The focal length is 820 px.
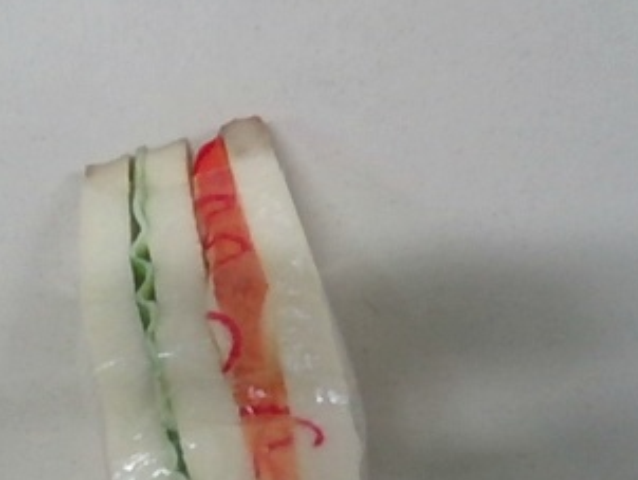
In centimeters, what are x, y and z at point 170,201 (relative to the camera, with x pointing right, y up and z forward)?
(-3.4, 0.8, 18.5)

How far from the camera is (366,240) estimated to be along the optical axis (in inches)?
8.49

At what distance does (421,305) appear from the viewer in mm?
219

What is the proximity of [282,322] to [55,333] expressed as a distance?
80 mm

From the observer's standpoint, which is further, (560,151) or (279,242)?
(560,151)

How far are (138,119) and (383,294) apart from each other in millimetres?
78

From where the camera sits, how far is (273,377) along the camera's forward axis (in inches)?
6.03

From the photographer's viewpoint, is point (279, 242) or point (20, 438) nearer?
point (279, 242)

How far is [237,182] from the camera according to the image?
0.605ft

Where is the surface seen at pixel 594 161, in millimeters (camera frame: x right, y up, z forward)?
(72, 20, 219)

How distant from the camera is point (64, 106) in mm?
206

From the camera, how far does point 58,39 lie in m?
0.204

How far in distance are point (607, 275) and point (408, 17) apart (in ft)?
0.284

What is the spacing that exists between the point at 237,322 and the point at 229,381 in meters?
0.013

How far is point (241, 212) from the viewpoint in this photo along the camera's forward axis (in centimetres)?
17.8

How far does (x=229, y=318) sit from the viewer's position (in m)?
0.162

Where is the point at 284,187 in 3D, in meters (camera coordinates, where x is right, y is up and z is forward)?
(-0.008, 0.011, 0.184)

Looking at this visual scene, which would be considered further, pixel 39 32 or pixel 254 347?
pixel 39 32

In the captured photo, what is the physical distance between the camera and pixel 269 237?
0.565 ft

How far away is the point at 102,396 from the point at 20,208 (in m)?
0.070

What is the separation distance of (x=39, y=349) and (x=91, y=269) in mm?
46

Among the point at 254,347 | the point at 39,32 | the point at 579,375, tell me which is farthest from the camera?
the point at 579,375

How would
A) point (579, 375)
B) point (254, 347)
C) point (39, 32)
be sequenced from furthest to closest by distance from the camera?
1. point (579, 375)
2. point (39, 32)
3. point (254, 347)
